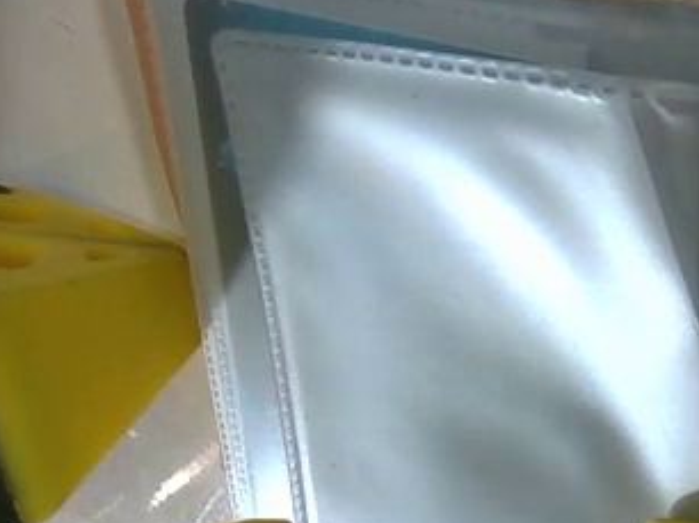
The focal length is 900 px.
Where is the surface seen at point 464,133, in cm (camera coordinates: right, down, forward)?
(1.1, -1.2, 8.4)

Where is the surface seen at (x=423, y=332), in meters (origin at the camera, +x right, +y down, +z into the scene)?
(0.009, 0.008, 0.102)

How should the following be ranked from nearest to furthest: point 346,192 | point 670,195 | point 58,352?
1. point 670,195
2. point 346,192
3. point 58,352

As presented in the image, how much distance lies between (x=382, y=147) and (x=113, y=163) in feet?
0.250

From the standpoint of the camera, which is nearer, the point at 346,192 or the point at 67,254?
the point at 346,192

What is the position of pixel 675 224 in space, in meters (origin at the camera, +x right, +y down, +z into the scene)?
(0.028, -0.003, 0.073)

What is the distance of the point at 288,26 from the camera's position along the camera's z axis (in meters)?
0.095

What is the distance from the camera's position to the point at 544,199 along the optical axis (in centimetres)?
8.1

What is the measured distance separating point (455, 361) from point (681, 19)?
46mm

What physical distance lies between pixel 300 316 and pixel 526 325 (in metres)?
0.035

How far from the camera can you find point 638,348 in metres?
0.082

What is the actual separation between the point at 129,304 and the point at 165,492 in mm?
81

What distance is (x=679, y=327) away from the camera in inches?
3.07

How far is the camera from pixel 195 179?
118mm

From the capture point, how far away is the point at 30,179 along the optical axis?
182 millimetres

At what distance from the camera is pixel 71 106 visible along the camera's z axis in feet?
0.515

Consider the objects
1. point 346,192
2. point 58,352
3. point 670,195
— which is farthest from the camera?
point 58,352

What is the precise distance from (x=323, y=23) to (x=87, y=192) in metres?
0.087

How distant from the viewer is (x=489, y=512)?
0.108 m

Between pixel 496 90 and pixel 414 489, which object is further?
pixel 414 489

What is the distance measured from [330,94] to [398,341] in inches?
1.18

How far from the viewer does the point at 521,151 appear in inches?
3.16

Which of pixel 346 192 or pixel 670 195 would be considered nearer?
pixel 670 195
